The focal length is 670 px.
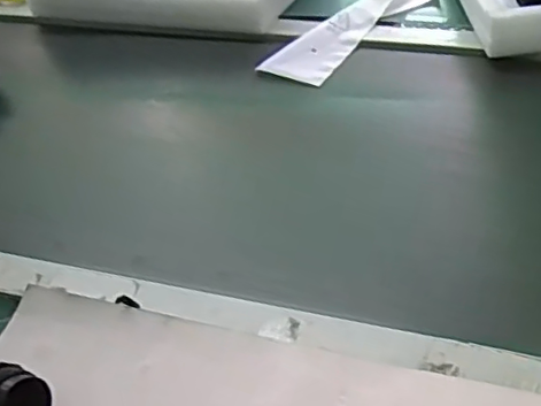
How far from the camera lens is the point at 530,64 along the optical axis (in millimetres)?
712

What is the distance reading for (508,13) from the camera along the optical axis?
0.697 meters

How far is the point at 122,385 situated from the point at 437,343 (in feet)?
0.711

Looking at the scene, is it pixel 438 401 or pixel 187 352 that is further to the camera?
pixel 187 352

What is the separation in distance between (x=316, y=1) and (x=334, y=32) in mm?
222

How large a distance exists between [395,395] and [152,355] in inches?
7.00

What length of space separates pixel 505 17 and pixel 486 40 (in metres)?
0.031

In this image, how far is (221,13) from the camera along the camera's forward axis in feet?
2.943

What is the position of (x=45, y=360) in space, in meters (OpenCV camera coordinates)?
(-0.159, 0.113, 0.508)

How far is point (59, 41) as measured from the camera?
3.259ft

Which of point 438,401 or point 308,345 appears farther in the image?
point 308,345

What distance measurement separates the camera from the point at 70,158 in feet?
3.447

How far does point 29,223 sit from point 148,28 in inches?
13.09

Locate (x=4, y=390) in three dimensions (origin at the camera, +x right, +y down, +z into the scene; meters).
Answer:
(-0.159, 0.114, 0.433)

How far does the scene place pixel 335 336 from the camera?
47.2 centimetres

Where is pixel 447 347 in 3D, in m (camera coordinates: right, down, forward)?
(0.120, 0.099, 0.445)

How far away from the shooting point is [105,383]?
478 mm

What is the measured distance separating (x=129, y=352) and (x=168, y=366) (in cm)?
3.5

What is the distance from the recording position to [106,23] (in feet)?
3.224

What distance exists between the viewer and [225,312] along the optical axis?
1.644ft
